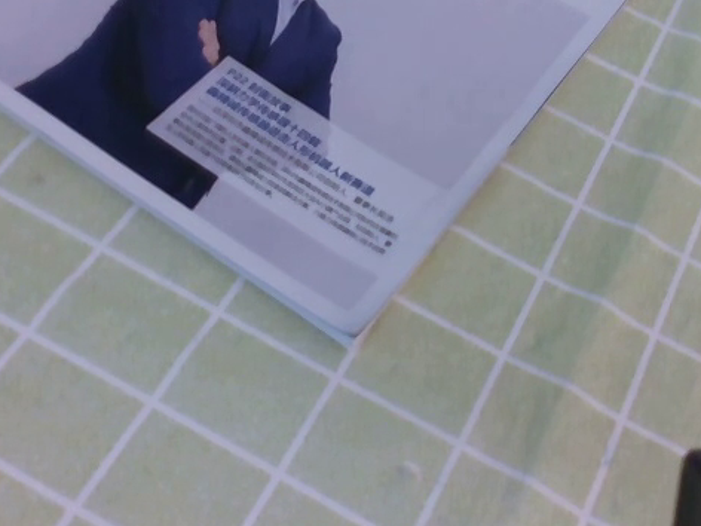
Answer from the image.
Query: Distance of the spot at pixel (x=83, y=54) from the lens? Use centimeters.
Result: 36.8 cm
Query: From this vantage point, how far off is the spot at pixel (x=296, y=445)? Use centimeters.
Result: 30.2 cm
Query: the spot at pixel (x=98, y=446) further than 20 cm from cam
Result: Yes
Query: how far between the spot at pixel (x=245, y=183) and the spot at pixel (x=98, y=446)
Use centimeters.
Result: 11.3 cm
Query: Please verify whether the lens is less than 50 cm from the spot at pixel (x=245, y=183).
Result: Yes
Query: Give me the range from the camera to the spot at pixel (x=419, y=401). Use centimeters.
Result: 31.6 cm
